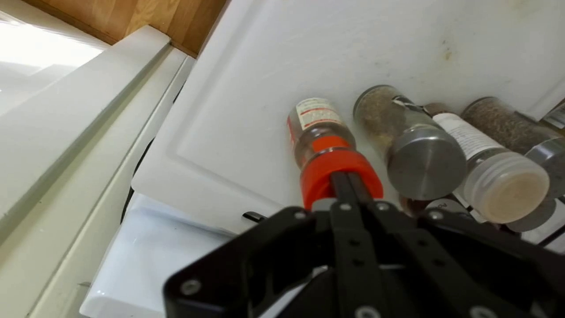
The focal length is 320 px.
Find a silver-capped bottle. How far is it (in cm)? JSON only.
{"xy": [426, 163], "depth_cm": 18.7}
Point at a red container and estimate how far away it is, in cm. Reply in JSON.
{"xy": [317, 121], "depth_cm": 21.4}
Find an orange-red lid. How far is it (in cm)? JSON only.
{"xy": [315, 175], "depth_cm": 16.9}
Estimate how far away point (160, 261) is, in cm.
31.0
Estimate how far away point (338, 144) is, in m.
0.19
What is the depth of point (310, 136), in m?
0.20
